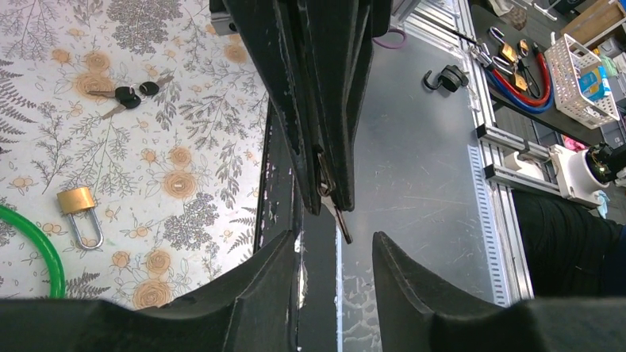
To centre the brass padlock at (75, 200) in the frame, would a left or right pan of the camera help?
left
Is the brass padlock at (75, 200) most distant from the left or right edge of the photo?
right
